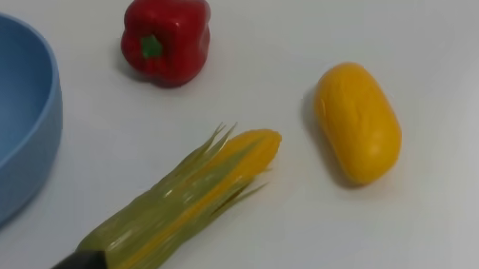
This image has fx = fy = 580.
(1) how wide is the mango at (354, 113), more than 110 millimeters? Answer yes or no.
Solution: No.
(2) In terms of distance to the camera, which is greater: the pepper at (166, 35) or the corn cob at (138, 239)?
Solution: pepper
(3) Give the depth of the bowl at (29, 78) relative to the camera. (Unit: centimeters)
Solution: 47.6
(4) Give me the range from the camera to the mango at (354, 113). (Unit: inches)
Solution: 18.2
